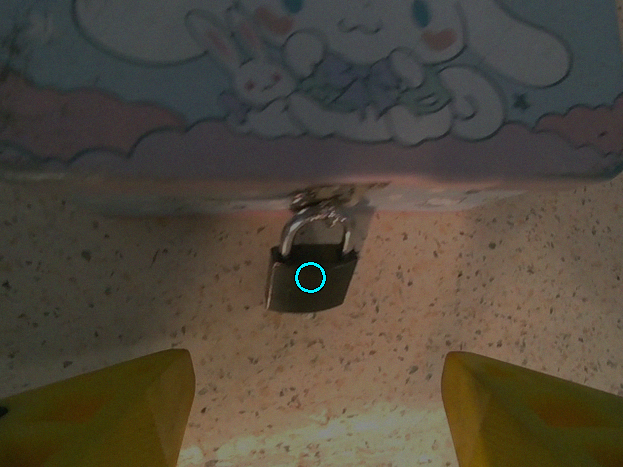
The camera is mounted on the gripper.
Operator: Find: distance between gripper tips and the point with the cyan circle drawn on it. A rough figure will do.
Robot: around 0.05 m
